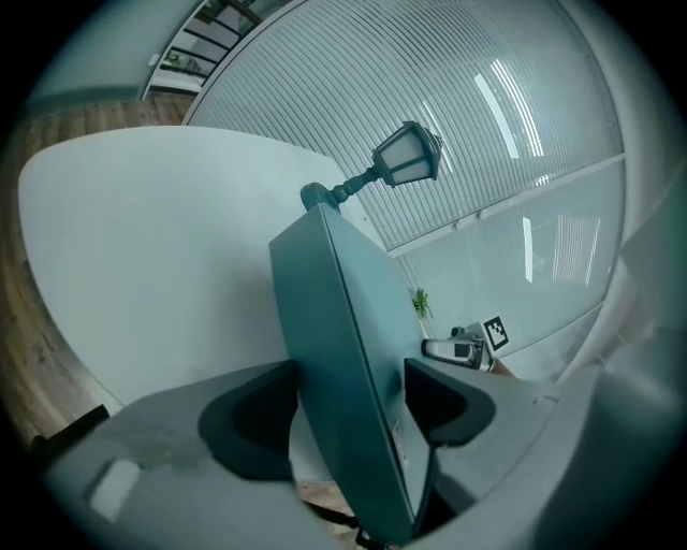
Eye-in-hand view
Could you estimate how far the point at [454, 337] is from the camera, in inches? Just the number. Answer: 10.2
Which is further off, the point at [384, 214] or the point at [335, 188]? Answer: point at [384, 214]
The point at [389, 143] or the point at [422, 191], which one's closer? Answer: point at [389, 143]
Tell me the distance from the camera to the point at [223, 187]. (in inches) Just the number. Answer: 3.9
